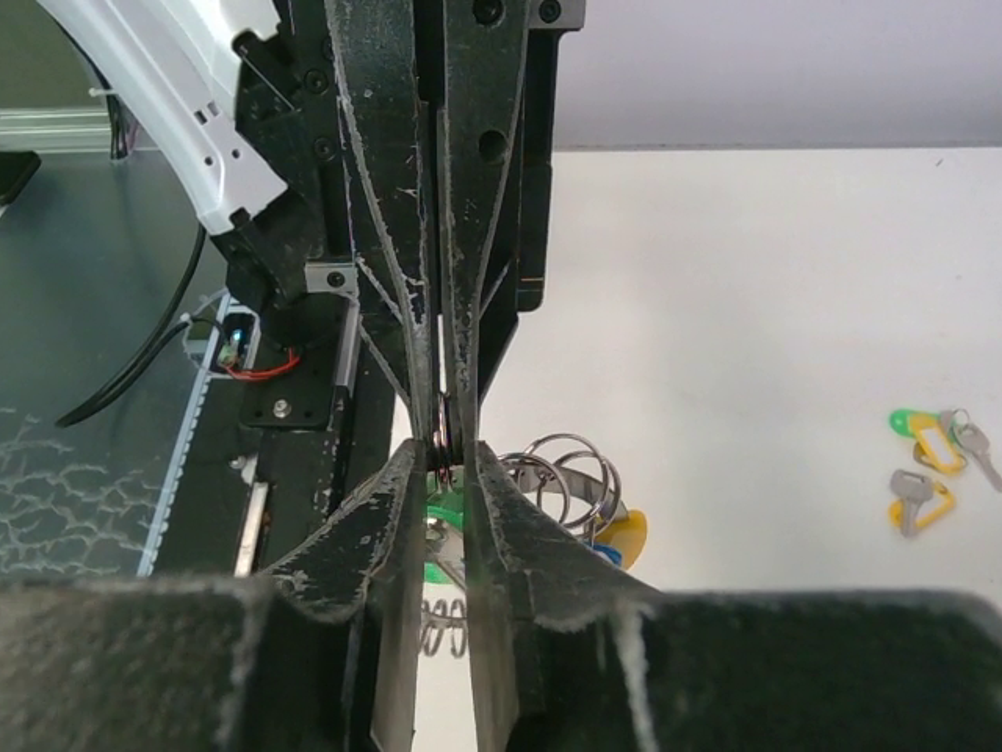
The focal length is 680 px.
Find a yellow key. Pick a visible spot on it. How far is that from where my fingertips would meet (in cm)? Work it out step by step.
Where the fingertips would meet: at (443, 454), depth: about 14.9 cm
Yellow key: at (922, 423), depth: about 50.2 cm
Forward = object depth - fingertip depth = 50.2 - 14.9 = 35.3 cm
Right of the fingertips: about 35.6 cm
Down from the fingertips: about 1.8 cm
Total distance = sqrt(forward^2 + right^2 + down^2) = sqrt(35.3^2 + 35.6^2 + 1.8^2) = 50.2 cm
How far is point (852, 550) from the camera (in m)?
0.46
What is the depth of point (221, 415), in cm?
53.8
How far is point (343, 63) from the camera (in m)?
0.17
